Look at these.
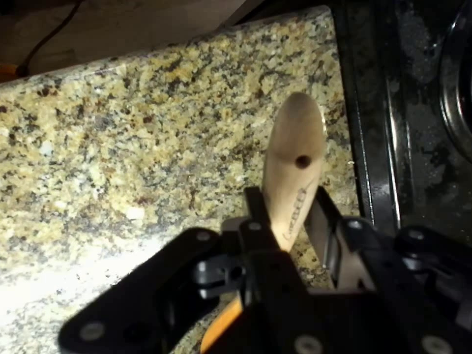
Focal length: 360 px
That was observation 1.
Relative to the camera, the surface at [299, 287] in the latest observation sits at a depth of 90 millimeters.
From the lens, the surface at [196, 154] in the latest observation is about 323 millimeters away.
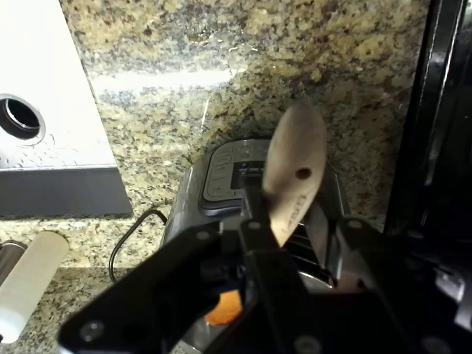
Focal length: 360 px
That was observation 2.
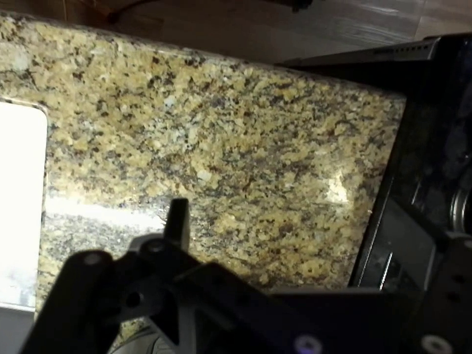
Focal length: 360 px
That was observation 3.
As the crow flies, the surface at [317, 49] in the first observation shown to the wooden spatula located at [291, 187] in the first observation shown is 211 millimeters.
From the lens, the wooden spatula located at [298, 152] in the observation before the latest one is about 144 millimeters away.
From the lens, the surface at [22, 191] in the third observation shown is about 418 millimeters away.
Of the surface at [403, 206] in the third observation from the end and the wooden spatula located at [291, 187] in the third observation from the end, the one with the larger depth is the surface at [403, 206] in the third observation from the end.
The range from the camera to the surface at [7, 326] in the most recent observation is 590 millimeters.
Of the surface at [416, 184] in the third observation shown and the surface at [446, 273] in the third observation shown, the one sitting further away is the surface at [416, 184] in the third observation shown.
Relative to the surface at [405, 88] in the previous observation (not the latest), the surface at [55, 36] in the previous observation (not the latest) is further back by 146 millimeters.
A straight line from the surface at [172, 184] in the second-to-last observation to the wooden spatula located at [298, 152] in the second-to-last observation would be 422 millimeters long.
